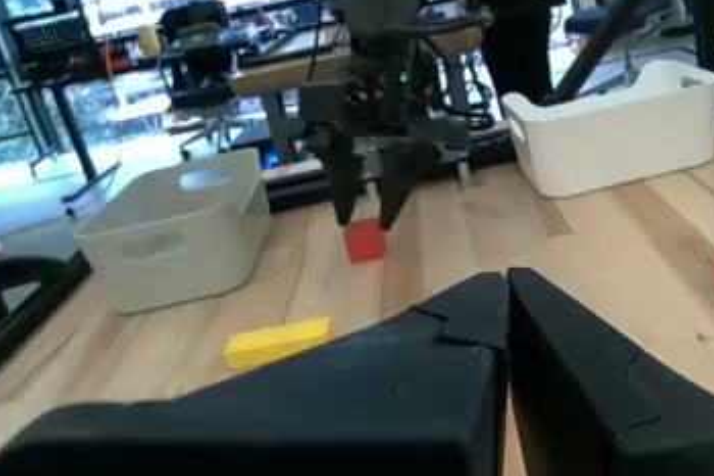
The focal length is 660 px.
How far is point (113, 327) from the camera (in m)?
0.568
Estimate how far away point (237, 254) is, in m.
0.589
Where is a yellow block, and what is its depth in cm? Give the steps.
Pixel: (243, 348)
Edge pixels: (226, 354), (330, 334)
Size in pixels = sqrt((330 - 226)**2 + (354 - 334)**2) = 106 px
True size ~ 7.6 cm
Depth = focal length * true size / size in pixels = 660 * 7.6 / 106 = 47.3 cm
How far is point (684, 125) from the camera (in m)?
0.625
